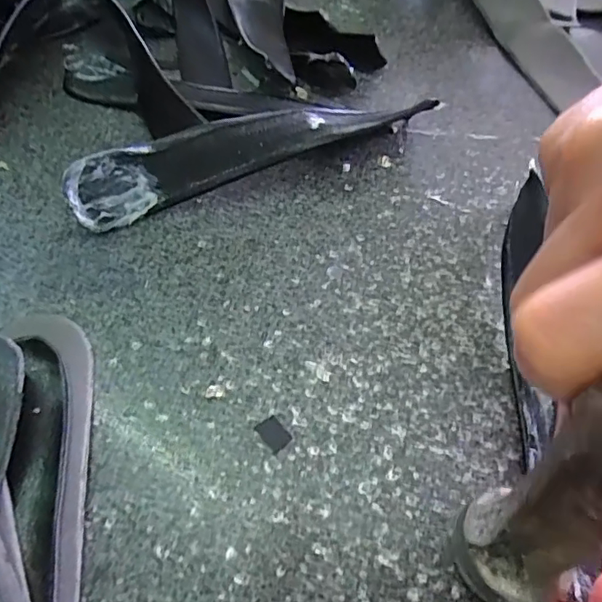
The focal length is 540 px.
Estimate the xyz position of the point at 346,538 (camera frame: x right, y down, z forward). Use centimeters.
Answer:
(1.3, 6.7, 15.3)

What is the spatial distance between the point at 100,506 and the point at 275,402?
5.9cm

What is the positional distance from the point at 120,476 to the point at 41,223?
0.112 metres

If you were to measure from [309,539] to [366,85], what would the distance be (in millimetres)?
236

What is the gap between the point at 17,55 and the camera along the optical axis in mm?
286

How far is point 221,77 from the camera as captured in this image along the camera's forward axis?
0.926 feet

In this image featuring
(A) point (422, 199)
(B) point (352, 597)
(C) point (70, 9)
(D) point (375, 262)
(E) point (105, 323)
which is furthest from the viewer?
(C) point (70, 9)

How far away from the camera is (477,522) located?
0.470 ft

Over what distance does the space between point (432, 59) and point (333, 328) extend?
0.205 m

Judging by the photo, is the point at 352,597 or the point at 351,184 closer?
the point at 352,597

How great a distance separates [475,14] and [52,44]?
257 mm

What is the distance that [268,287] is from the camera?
8.06 inches

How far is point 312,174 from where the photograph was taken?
0.246 m

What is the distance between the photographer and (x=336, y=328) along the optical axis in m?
0.195

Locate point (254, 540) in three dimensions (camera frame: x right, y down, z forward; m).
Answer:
(-0.013, 0.066, 0.151)

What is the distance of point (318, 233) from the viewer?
22.3 centimetres

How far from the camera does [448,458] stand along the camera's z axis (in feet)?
0.554

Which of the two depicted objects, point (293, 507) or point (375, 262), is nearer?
point (293, 507)

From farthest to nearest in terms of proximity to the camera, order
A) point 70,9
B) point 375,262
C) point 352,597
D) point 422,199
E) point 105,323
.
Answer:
point 70,9, point 422,199, point 375,262, point 105,323, point 352,597

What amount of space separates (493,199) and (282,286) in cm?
10.8

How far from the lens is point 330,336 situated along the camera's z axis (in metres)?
0.193

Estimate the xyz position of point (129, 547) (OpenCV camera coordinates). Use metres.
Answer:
(-0.047, 0.067, 0.147)

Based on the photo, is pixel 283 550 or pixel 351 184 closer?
pixel 283 550
